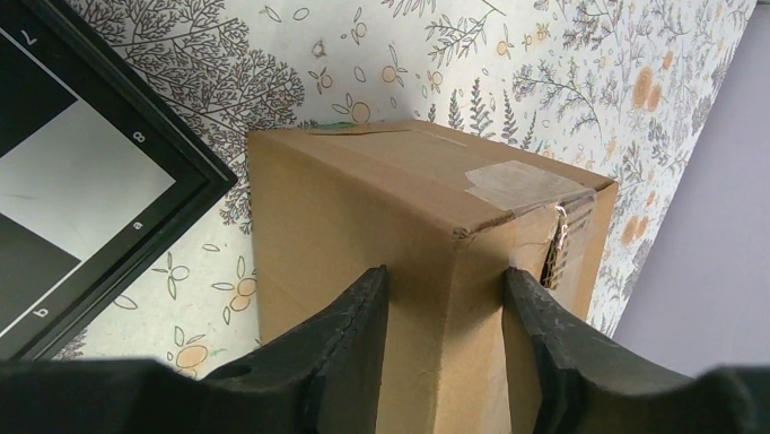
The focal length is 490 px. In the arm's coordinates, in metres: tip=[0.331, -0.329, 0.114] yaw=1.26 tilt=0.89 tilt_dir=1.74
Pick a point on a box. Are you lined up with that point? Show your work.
Box: pixel (417, 197)
Going straight down, the gripper lands at: (450, 277)
Error right in the image ≈ -0.003 m
Error up in the image ≈ 0.025 m
Image right, in the arm's axes = (cos(yaw), sin(yaw)) = (cos(1.26), sin(1.26)) = (0.306, 0.952)
Image up, in the arm's axes = (-sin(yaw), cos(yaw)) = (-0.952, 0.306)
Move = error right × image right + error up × image up = -0.003 × (0.306, 0.952) + 0.025 × (-0.952, 0.306) = (-0.025, 0.005) m
Goal = tip + move = (0.331, -0.329) + (-0.025, 0.005) = (0.306, -0.324) m
Length of the move = √((-0.025)² + 0.005²) = 0.025 m
Lined up (within 0.02 m)? 0.025 ≥ 0.02, so no
